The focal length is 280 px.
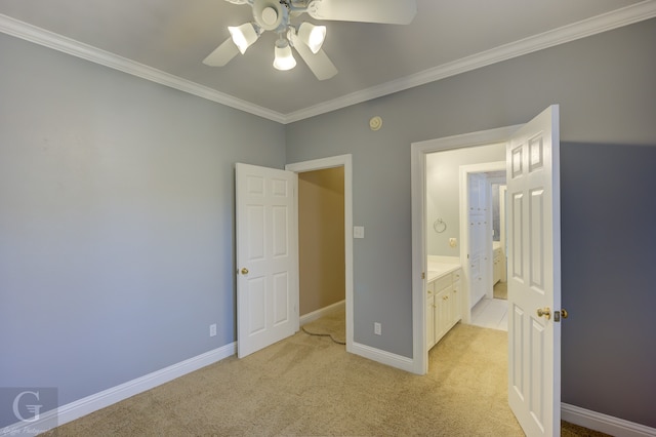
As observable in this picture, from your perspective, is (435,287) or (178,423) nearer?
(178,423)

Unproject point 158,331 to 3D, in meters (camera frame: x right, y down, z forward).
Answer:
(-1.49, 0.99, 2.49)

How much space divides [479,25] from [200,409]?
3407 mm

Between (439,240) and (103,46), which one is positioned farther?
(439,240)

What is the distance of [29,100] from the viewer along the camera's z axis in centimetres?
192

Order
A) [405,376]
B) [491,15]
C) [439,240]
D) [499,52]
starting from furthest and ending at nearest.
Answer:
[439,240]
[405,376]
[499,52]
[491,15]

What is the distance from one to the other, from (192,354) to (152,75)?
257 centimetres

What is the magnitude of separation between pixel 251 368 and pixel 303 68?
9.22ft

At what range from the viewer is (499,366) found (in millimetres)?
2717

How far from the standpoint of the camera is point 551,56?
203 cm

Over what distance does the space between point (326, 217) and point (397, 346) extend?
218 cm

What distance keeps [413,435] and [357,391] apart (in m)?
0.59

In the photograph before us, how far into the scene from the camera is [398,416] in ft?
6.75

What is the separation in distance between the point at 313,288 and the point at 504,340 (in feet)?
8.06

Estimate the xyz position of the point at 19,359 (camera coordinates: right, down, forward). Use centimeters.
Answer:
(-202, 92, 186)

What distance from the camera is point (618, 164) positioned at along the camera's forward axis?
183cm

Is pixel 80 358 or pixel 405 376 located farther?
pixel 405 376

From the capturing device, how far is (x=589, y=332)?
1.91 meters

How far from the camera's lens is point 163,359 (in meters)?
2.53

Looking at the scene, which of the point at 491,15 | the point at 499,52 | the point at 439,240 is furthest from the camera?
the point at 439,240

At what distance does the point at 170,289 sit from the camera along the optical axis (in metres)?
2.58

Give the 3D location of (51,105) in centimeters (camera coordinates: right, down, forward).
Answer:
(-195, -80, 200)

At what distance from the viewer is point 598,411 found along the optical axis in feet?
6.18
